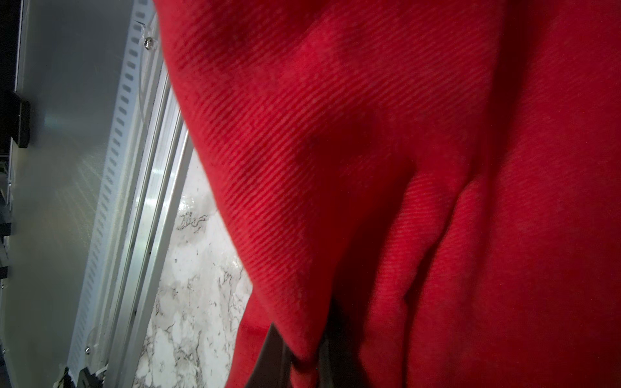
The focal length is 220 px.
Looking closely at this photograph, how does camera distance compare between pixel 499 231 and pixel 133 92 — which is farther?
pixel 133 92

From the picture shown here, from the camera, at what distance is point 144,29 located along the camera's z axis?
188mm

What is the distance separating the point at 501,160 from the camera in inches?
2.83

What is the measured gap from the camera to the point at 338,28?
0.052 m

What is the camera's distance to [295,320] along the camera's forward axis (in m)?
0.063

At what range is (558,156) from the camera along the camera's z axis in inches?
2.59

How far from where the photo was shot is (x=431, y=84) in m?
0.057

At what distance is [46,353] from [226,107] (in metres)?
0.528

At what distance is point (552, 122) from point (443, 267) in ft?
0.175

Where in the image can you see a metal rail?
(145, 201)

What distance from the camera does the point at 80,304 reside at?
0.878ft

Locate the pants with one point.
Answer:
(369, 134)

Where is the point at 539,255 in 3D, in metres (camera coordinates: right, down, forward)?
(0.078, 0.021, 0.072)

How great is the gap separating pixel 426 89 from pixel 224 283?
0.161 meters

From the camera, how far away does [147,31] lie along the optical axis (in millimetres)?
187

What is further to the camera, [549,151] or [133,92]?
[133,92]

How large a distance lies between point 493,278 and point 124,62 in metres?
0.305

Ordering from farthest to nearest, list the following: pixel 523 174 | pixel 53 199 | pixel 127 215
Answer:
pixel 53 199
pixel 127 215
pixel 523 174

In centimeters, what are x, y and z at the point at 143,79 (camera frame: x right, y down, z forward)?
(-14.1, -9.0, 19.2)
